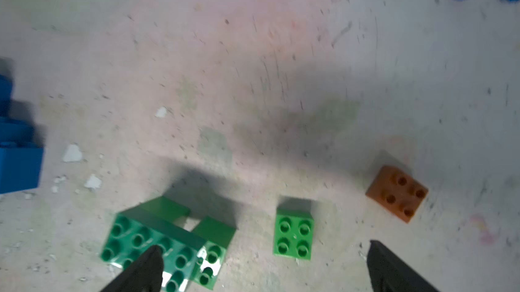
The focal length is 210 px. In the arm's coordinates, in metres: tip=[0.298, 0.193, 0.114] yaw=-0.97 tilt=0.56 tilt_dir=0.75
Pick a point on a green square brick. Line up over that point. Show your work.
Green square brick: at (139, 229)
Spot straight below the gripper: (270, 201)
Gap right in the image: about -0.088 m
Gap up in the image: about -0.008 m
Image right, in the arm's axes = (cos(yaw), sin(yaw)) = (cos(-0.97), sin(-0.97)) = (0.565, -0.825)
Image up, in the arm's axes = (-sin(yaw), cos(yaw)) = (0.825, 0.565)
Move = gap right * image right + gap up * image up = -0.088 * (0.565, -0.825) + (-0.008) * (0.825, 0.565) = (-0.056, 0.068) m
Target = tip + move = (0.298, 0.193) + (-0.056, 0.068) = (0.242, 0.261) m
Length of the move = sqrt((-0.056)^2 + 0.068^2) = 0.088 m
Lined up to begin with (within 0.02 m)? 0.088 >= 0.02, so no
